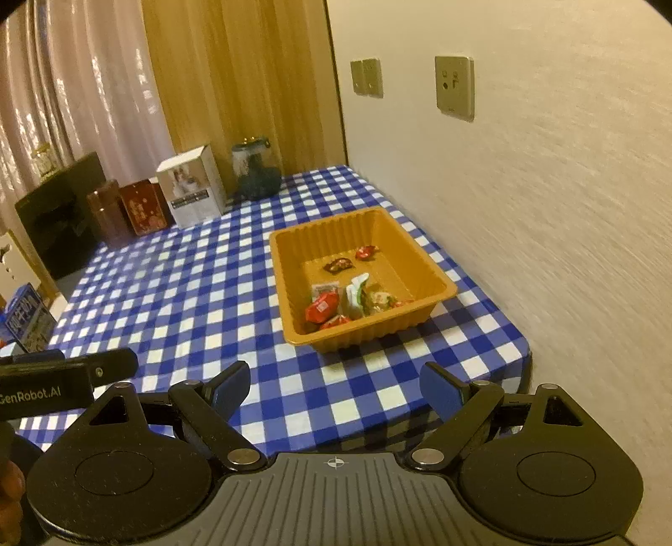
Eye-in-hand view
**Quick one: the spot at 118,83 or the spot at 256,364, which is farther out from the camera?**
the spot at 118,83

**distance from the spot at 118,83 to the spot at 67,220?**
approx. 36.9 inches

**Tell me the distance between the camera and the spot at 296,270.**
approx. 21.6 inches

**Report the depth value at the spot at 264,309.**
approx. 19.7 inches

